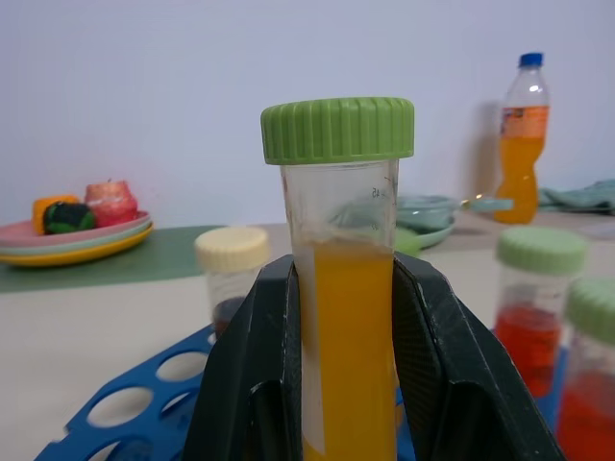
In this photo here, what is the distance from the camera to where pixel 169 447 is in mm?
153

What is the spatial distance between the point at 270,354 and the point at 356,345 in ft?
0.106

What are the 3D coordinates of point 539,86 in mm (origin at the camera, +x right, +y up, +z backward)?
(332, 206, -533)

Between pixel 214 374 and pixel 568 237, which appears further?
pixel 568 237

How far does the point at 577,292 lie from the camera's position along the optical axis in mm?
120

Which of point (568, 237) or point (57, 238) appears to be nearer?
point (568, 237)

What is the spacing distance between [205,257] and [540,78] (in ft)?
1.882

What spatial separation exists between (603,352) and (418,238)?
0.355 meters

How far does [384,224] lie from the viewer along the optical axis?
8.4cm

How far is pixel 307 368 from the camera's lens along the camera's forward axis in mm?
92

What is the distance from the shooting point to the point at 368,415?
0.093 meters

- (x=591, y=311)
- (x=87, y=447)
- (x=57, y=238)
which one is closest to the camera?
(x=591, y=311)

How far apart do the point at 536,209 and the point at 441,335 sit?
0.613 meters

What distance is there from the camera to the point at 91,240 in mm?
459

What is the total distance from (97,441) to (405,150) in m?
0.167

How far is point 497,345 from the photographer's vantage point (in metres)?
0.063

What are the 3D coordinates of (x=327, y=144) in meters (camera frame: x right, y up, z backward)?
(0.004, 0.017, -0.072)

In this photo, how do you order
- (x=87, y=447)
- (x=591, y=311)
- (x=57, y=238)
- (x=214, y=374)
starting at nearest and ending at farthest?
(x=214, y=374) < (x=591, y=311) < (x=87, y=447) < (x=57, y=238)

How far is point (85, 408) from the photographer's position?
0.174 metres

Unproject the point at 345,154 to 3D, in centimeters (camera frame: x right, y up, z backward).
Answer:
(0.8, 1.5, -7.2)

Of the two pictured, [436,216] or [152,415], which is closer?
[152,415]

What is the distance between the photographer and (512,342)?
0.563 ft
